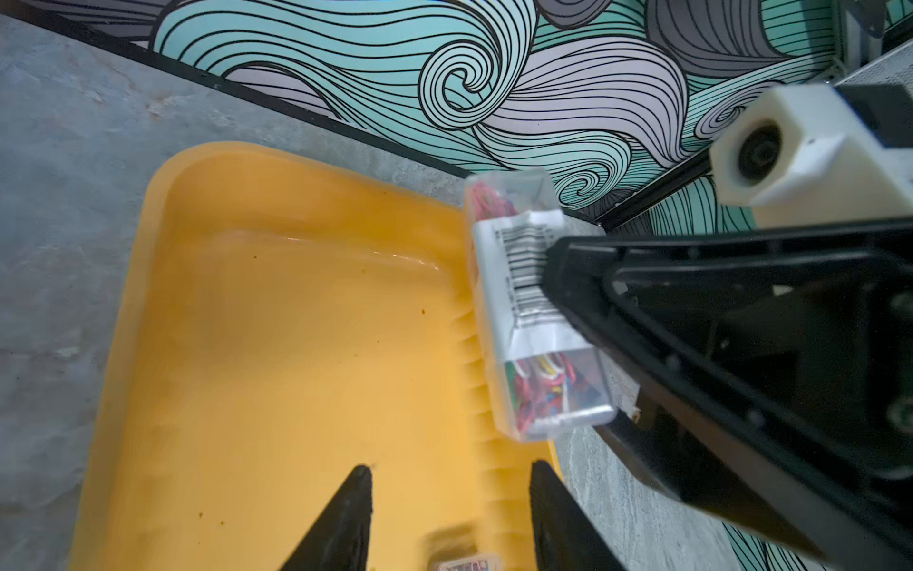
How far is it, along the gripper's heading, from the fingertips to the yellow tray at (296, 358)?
Around 12.1 centimetres forward.
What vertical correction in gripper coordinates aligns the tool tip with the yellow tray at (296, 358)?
Move 5.4 centimetres down.
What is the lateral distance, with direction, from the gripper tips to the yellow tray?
Approximately 10.9 centimetres to the left.
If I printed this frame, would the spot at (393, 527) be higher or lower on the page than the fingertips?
The spot at (393, 527) is lower in the frame.
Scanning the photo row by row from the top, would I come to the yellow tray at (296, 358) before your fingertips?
Yes.
